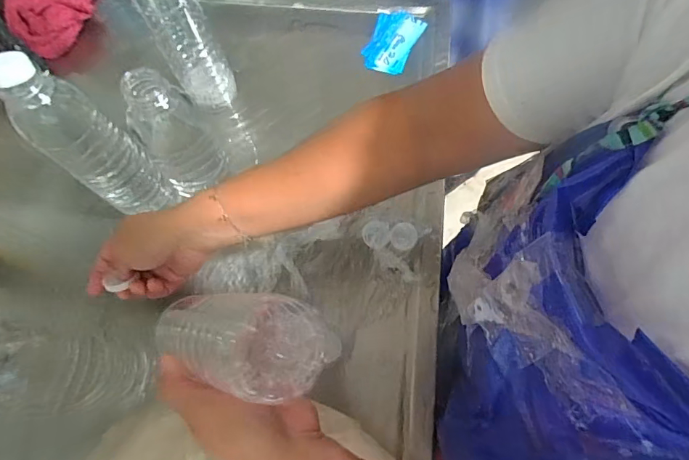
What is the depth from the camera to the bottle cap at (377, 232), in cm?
49.1
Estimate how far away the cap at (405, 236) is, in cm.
49.1
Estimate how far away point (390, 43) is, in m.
0.597
